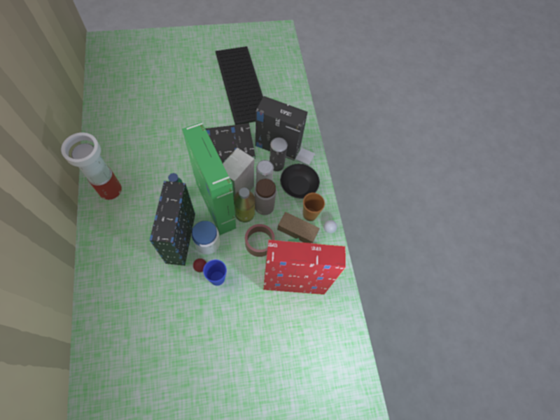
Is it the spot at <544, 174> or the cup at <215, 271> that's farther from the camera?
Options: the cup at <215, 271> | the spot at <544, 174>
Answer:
the spot at <544, 174>
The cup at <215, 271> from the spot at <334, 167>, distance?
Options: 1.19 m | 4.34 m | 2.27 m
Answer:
1.19 m
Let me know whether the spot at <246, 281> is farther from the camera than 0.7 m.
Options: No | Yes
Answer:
Yes
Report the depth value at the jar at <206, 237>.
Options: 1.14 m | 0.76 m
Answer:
1.14 m
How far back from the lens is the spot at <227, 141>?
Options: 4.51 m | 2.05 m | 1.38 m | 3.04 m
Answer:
1.38 m
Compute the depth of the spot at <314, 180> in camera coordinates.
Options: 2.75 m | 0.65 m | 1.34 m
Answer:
1.34 m
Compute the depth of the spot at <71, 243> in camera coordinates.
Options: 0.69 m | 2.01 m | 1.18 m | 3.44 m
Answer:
1.18 m
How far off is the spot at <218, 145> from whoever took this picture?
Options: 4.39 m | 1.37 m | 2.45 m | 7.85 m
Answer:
1.37 m
